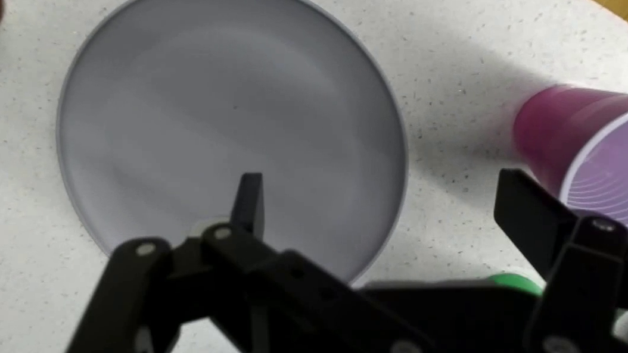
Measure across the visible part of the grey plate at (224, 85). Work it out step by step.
Actual span ≈ 25.7 cm
Edge pixels: (60, 102), (404, 143)
Span in the image = √((404 − 60)² + (143 − 102)²) = 346 px
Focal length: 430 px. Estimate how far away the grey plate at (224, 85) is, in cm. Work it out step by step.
Depth = focal length × actual span ÷ span in the image = 430 × 25.7 ÷ 346 = 31.9 cm
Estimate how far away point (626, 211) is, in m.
0.242
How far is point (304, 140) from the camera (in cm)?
32.0
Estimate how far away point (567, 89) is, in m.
0.270
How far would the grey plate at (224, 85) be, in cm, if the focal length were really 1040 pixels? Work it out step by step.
Depth = focal length × actual span ÷ span in the image = 1040 × 25.7 ÷ 346 = 77.2 cm
